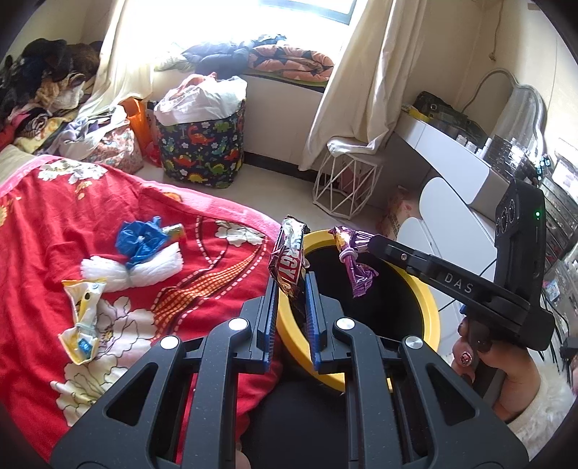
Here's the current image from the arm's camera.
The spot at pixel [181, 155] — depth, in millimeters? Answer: approx. 1062 millimeters
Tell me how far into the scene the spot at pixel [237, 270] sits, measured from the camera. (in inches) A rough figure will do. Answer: approx. 11 inches
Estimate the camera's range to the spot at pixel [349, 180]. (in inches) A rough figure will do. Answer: approx. 53 inches
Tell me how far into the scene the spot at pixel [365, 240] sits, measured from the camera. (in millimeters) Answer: approx. 205 millimeters
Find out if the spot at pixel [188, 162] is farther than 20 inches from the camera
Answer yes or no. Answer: yes
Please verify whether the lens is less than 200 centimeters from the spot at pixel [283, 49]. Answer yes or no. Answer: yes
